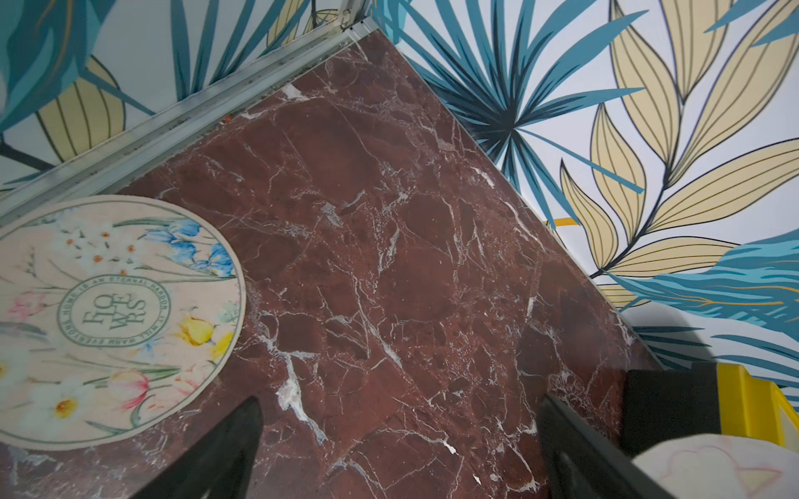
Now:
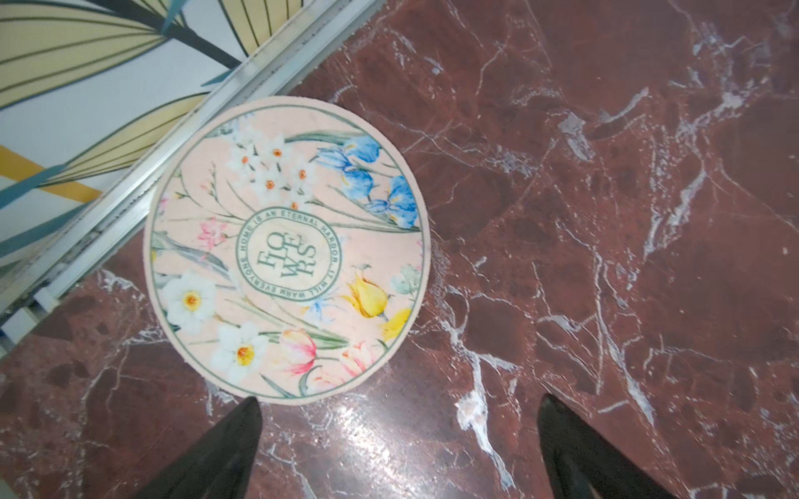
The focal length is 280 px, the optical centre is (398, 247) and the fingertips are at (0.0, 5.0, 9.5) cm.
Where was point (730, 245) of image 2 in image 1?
[417, 262]
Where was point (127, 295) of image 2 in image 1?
out of view
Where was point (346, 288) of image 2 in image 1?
[176, 327]
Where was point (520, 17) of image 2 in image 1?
[290, 153]
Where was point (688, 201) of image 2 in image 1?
[394, 243]
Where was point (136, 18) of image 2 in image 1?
out of view
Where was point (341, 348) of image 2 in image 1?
[174, 375]
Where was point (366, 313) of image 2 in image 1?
[195, 342]
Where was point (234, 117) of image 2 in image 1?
[57, 210]
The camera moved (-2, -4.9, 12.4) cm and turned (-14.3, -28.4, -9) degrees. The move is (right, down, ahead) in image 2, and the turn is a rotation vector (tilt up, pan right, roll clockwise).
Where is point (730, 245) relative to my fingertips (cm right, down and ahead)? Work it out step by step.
In image 1: (417, 262)
Lens distortion: small
With the camera's turn undone = (417, 262) rotated by (14.3, 28.4, 9) degrees = (580, 202)
Shift in x = 580 - 730 = -150 px
Pixels from centre = 580 - 398 = 182 px
Depth = (focal length × move right - pixels from centre × move ahead) / shift = (280 × (-2) - 182 × 12.4) / (-150) = (-560 - 2256.8) / (-150) = -2816.8 / (-150) = 18.8 cm
Right of the camera = (x - centre x) × depth / focal length = (730 - 398) × 18.8 / 280 = 22.3 cm
Down from the camera = (y - centre y) × depth / focal length = (245 - 247) × 18.8 / 280 = -0.1 cm
Offset = (right, down, depth) - fingertips = (22.3, -0.1, 18.8) - (0.0, 5.0, 9.5) = (22.3, -5.1, 9.3) cm
Would the fingertips close on that exact spot? no
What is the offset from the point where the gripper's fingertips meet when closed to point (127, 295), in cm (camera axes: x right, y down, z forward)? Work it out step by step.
In image 1: out of view, so can't triangulate
Depth by eye ≈ 17.5 cm
Right of the camera ≈ -17.0 cm
Down from the camera ≈ 2.8 cm
Offset = (right, down, depth) - fingertips = (-17.0, 2.8, 17.5) - (0.0, 5.0, 9.5) = (-17.0, -2.2, 8.0) cm
Would the fingertips close on that exact spot? no
